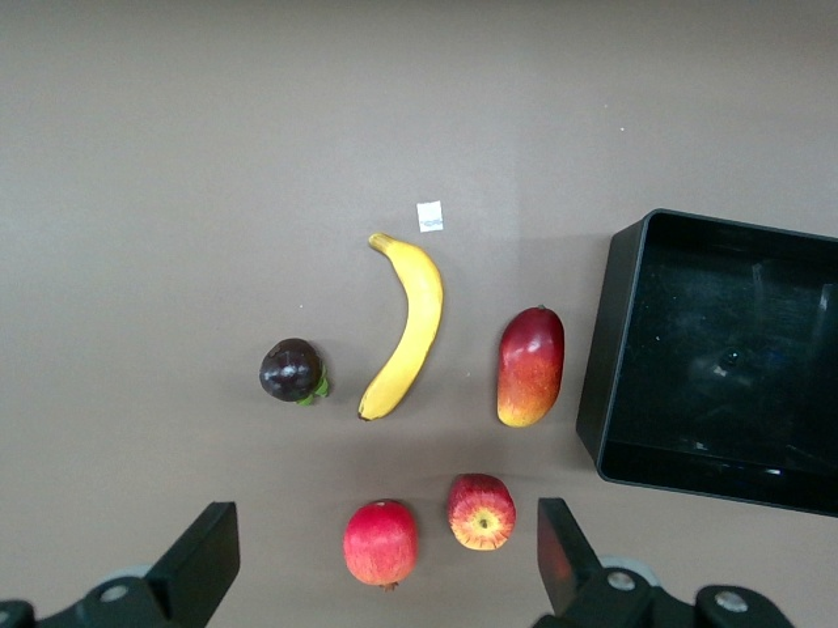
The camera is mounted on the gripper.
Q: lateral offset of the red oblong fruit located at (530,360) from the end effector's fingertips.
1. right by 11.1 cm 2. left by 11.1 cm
1. right by 11.1 cm
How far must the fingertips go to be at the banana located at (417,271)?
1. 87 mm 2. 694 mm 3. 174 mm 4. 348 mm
4. 348 mm
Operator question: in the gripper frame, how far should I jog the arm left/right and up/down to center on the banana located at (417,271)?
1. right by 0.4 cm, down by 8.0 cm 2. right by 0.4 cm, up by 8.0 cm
2. right by 0.4 cm, up by 8.0 cm
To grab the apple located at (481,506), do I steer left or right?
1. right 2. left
1. right
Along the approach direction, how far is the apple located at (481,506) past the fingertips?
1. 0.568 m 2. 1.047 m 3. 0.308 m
3. 0.308 m
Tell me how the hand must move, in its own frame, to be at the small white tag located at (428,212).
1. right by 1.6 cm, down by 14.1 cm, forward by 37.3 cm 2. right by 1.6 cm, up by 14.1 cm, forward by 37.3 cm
2. right by 1.6 cm, up by 14.1 cm, forward by 37.3 cm
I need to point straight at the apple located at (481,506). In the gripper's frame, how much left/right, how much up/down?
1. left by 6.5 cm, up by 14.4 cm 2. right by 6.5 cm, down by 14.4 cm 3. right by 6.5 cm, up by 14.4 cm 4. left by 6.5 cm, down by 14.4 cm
2. right by 6.5 cm, down by 14.4 cm
